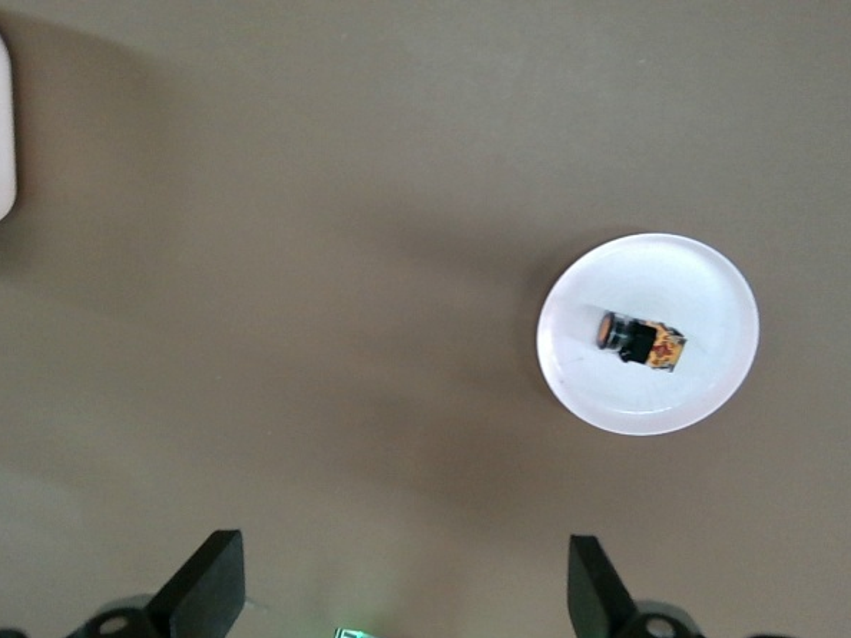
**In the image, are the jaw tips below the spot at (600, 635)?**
No.

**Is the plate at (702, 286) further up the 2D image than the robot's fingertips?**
Yes.

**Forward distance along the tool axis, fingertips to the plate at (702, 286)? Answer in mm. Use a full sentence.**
The plate at (702, 286) lies ahead of the gripper tips, along the gripper axis, by 319 millimeters.

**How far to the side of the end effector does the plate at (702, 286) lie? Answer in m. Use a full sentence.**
To be in line with the plate at (702, 286), the fingertips should slide 0.233 meters to the right.

